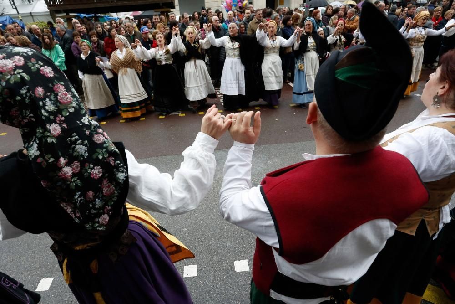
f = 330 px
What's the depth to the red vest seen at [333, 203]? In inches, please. 36.1 inches
